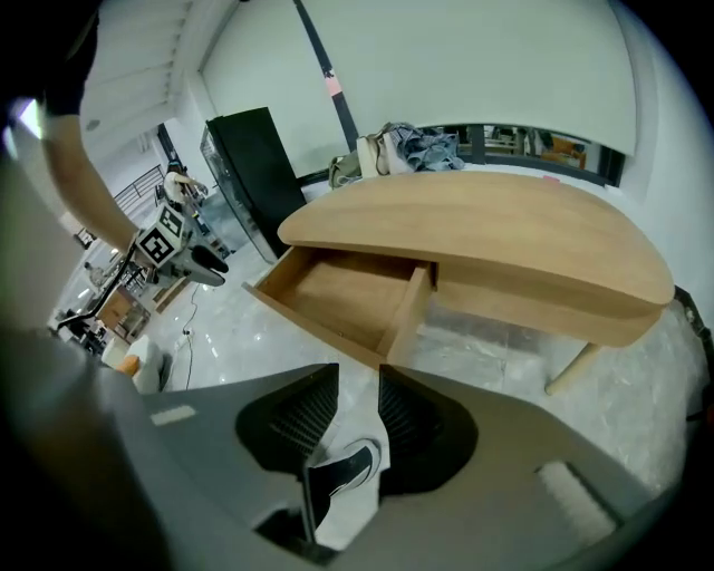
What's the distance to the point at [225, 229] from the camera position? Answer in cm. 181.9
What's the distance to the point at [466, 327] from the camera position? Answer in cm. 53.4
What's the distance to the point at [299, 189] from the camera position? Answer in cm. 102.9
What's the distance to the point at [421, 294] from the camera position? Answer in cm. 23.4
